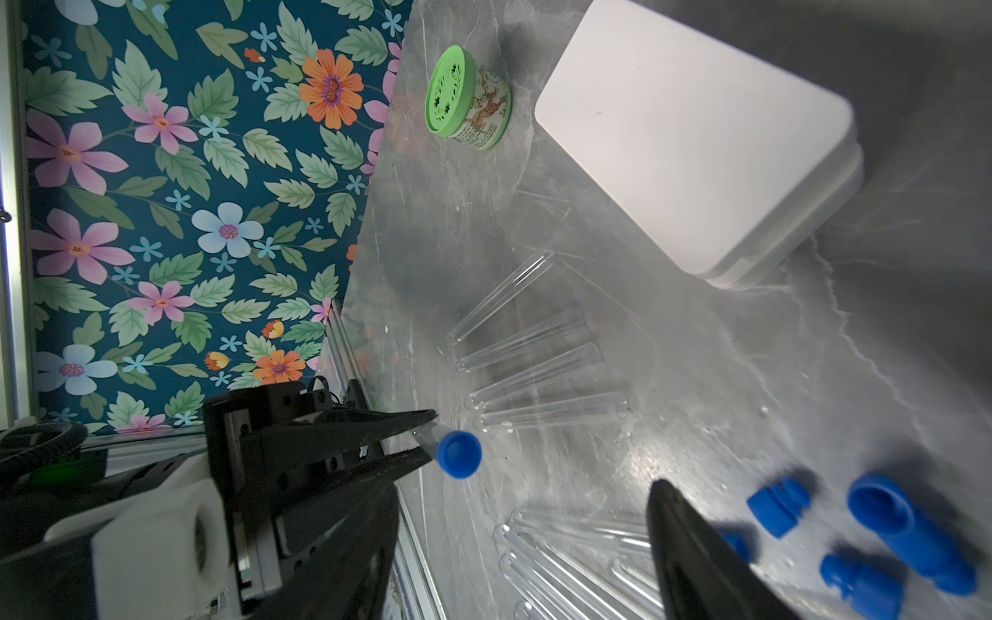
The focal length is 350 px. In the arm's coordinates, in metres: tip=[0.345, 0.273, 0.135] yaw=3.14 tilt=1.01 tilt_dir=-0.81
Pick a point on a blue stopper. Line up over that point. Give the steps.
Blue stopper: at (780, 502)
Spot straight below the gripper: (694, 445)
Error right in the picture ~ 0.034 m
Error up in the picture ~ -0.016 m
Picture right, in the arm's axes = (cos(yaw), sin(yaw)) = (cos(3.14), sin(3.14)) = (-1.000, 0.002)
Picture up, in the arm's axes = (-sin(yaw), cos(yaw)) = (-0.002, -1.000)
Move = error right * picture right + error up * picture up = 0.034 * (-1.000, 0.002) + (-0.016) * (-0.002, -1.000) = (-0.034, 0.016) m
Target = tip + move = (0.345, 0.273) + (-0.034, 0.016) = (0.311, 0.289) m
Length of the move = sqrt((-0.034)**2 + 0.016**2) = 0.038 m
Already lined up (within 0.02 m)? 0.038 >= 0.02, so no
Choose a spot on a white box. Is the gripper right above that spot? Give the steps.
White box: at (721, 149)
Spot straight below the gripper: (694, 445)
Error right in the picture ~ 0.042 m
Error up in the picture ~ 0.107 m
Picture right, in the arm's axes = (cos(yaw), sin(yaw)) = (cos(3.14), sin(3.14)) = (-1.000, 0.002)
Picture up, in the arm's axes = (-sin(yaw), cos(yaw)) = (-0.002, -1.000)
Move = error right * picture right + error up * picture up = 0.042 * (-1.000, 0.002) + 0.107 * (-0.002, -1.000) = (-0.042, -0.107) m
Target = tip + move = (0.345, 0.273) + (-0.042, -0.107) = (0.303, 0.166) m
Length of the move = sqrt((-0.042)**2 + (-0.107)**2) = 0.115 m
Lined up (within 0.02 m)? 0.115 >= 0.02, so no
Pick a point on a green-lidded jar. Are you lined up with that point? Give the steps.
Green-lidded jar: at (470, 97)
Spot straight below the gripper: (694, 445)
Error right in the picture ~ -0.130 m
Error up in the picture ~ 0.239 m
Picture right, in the arm's axes = (cos(yaw), sin(yaw)) = (cos(3.14), sin(3.14)) = (-1.000, 0.002)
Picture up, in the arm's axes = (-sin(yaw), cos(yaw)) = (-0.002, -1.000)
Move = error right * picture right + error up * picture up = -0.130 * (-1.000, 0.002) + 0.239 * (-0.002, -1.000) = (0.130, -0.239) m
Target = tip + move = (0.345, 0.273) + (0.130, -0.239) = (0.475, 0.034) m
Length of the move = sqrt(0.130**2 + (-0.239)**2) = 0.272 m
Lined up (within 0.02 m)? 0.272 >= 0.02, so no
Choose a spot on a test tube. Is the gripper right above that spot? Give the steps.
Test tube: at (542, 259)
Spot straight below the gripper: (694, 445)
Error right in the picture ~ -0.098 m
Error up in the picture ~ 0.113 m
Picture right, in the arm's axes = (cos(yaw), sin(yaw)) = (cos(3.14), sin(3.14)) = (-1.000, 0.002)
Picture up, in the arm's axes = (-sin(yaw), cos(yaw)) = (-0.002, -1.000)
Move = error right * picture right + error up * picture up = -0.098 * (-1.000, 0.002) + 0.113 * (-0.002, -1.000) = (0.098, -0.113) m
Target = tip + move = (0.345, 0.273) + (0.098, -0.113) = (0.443, 0.160) m
Length of the move = sqrt(0.098**2 + (-0.113)**2) = 0.150 m
Lined up (within 0.02 m)? 0.150 >= 0.02, so no
